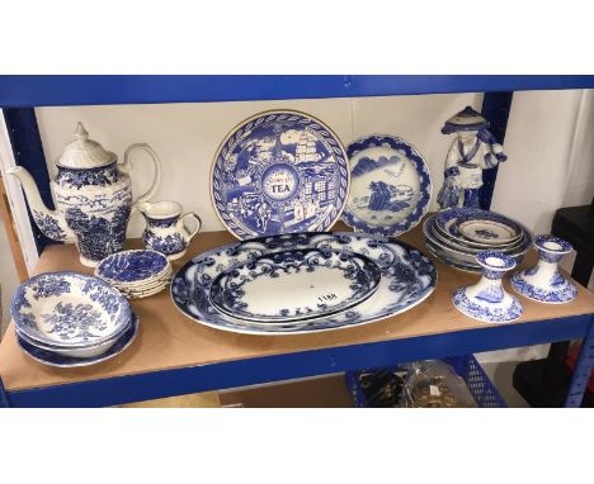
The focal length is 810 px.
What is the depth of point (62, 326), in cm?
113.5
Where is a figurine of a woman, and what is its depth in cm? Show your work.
Location: (467, 159)
Edge pixels: (458, 205), (476, 112)
Apparent size = sqrt((476 - 458)^2 + (205 - 112)^2) = 95 px
Physical size: about 15.4 cm
Depth = focal length * physical size / apparent size = 810 * 15.4 / 95 = 131.3 cm
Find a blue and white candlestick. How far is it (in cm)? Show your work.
Location: (489, 292)
Edge pixels: (484, 321), (495, 251)
Apparent size = sqrt((495 - 484)^2 + (321 - 251)^2) = 71 px
Physical size: about 10.4 cm
Depth = focal length * physical size / apparent size = 810 * 10.4 / 71 = 118.6 cm
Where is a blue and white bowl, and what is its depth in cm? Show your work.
Location: (69, 311)
Edge pixels: (10, 305), (131, 314)
Apparent size = sqrt((131 - 10)^2 + (314 - 305)^2) = 121 px
Physical size: about 17.0 cm
Depth = focal length * physical size / apparent size = 810 * 17.0 / 121 = 113.8 cm
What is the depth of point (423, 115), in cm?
139.4
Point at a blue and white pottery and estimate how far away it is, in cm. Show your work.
Location: (380, 305)
Edge pixels: (171, 288), (435, 275)
Apparent size = sqrt((435 - 171)^2 + (288 - 275)^2) = 264 px
Physical size: about 40.1 cm
Depth = focal length * physical size / apparent size = 810 * 40.1 / 264 = 123.0 cm
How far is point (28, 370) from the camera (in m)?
1.082
